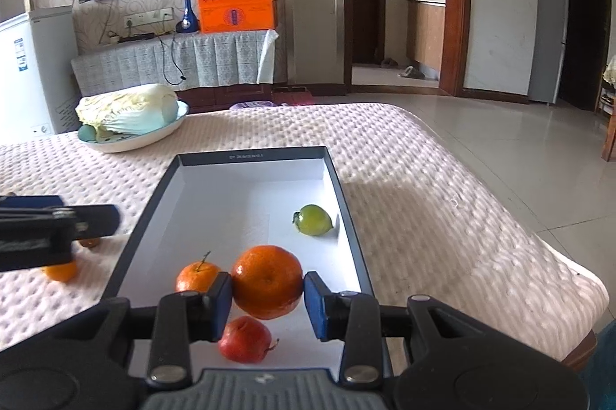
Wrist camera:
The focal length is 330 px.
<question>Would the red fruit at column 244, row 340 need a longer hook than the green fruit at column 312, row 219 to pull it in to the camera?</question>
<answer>no</answer>
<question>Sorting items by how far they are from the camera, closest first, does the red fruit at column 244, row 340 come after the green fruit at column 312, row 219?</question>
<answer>no</answer>
